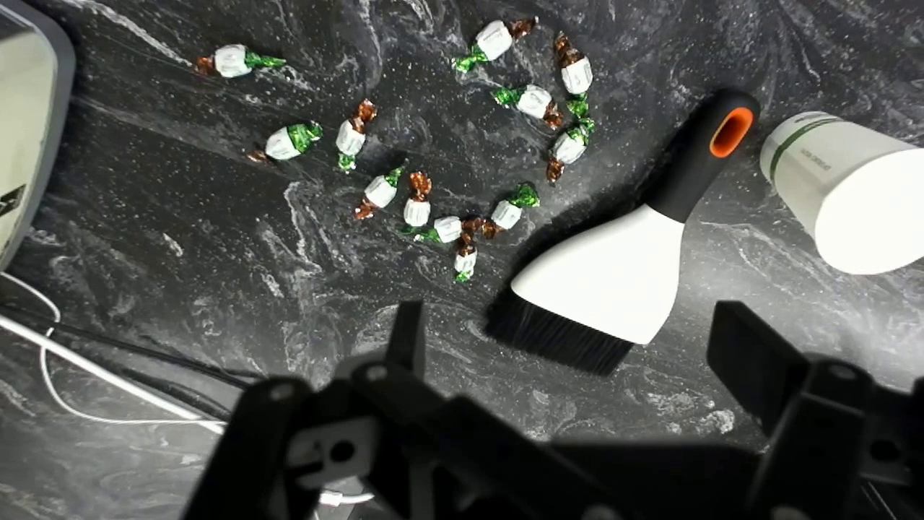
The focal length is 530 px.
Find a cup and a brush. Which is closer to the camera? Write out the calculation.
Cup: at (842, 170), depth ≈ 32.3 cm
Brush: at (585, 305), depth ≈ 46.6 cm
Compare the depths: 32.3 < 46.6
Answer: cup
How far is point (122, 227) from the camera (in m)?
0.453
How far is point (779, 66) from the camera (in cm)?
38.2
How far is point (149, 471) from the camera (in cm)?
64.8
